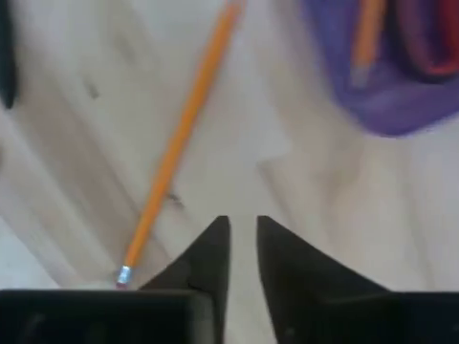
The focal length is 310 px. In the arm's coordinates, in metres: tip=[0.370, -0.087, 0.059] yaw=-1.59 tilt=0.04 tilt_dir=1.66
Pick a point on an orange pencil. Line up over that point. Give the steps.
Orange pencil: pixel (368, 34)
Spot straight below the gripper: (237, 163)
Gap right in the image ≈ 0.059 m
Gap up in the image ≈ 0.066 m
Image right, in the arm's axes = (cos(yaw), sin(yaw)) = (cos(-1.59), sin(-1.59)) = (-0.019, -1.000)
Image up, in the arm's axes = (-sin(yaw), cos(yaw)) = (1.000, -0.019)
Move = gap right × image right + gap up × image up = 0.059 × (-0.019, -1.000) + 0.066 × (1.000, -0.019) = (0.065, -0.060) m
Goal = tip + move = (0.370, -0.087) + (0.065, -0.060) = (0.435, -0.147) m
Length of the move = √(0.065² + (-0.060)²) = 0.088 m
Already lined up (within 0.02 m)? 0.088 ≥ 0.02, so no
